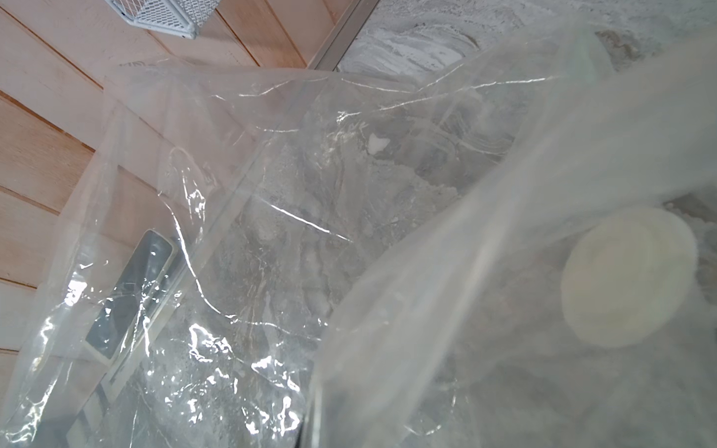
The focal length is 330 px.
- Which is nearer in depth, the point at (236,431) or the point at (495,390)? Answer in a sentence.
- The point at (495,390) is nearer.
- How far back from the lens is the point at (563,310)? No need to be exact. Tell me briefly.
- Approximately 7 in.
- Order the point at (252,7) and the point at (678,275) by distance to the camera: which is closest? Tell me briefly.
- The point at (678,275), I think.
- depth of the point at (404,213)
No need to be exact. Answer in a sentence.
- The depth is 9 in.
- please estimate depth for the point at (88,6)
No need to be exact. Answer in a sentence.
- It's 10 in away.
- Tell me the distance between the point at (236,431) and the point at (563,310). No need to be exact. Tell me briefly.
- Roughly 8 in.
